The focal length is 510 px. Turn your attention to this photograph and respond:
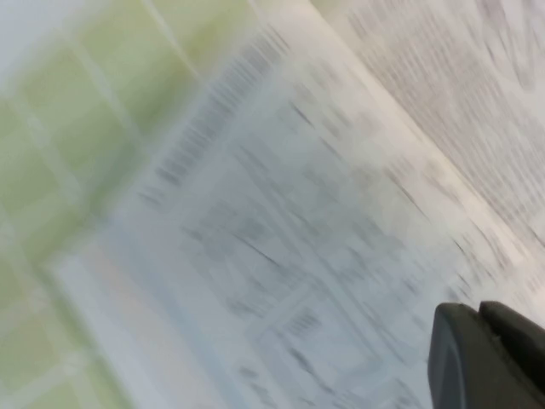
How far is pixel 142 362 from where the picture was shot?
0.31m

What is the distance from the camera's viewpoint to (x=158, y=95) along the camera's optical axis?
1.123ft

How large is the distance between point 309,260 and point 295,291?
0.02m

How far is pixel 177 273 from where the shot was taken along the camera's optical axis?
30.8cm

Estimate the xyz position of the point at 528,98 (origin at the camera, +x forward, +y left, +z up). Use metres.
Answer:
(0.290, -0.145, 0.063)

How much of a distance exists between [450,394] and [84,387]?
26.9 centimetres

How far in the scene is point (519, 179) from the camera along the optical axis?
0.919 ft

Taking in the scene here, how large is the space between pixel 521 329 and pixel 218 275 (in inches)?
8.59

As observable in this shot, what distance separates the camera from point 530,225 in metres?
0.27

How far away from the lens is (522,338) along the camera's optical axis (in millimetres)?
92

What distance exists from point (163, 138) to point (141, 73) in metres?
0.05

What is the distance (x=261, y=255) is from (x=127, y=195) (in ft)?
0.34

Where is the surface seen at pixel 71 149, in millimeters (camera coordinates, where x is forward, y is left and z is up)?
(350, 134, 41)

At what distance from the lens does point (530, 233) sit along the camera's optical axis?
27.2cm

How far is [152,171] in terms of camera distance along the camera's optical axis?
13.10 inches

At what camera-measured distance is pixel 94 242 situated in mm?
331

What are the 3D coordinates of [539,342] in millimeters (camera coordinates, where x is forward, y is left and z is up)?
(90, -47, -23)

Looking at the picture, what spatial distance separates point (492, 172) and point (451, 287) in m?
0.07
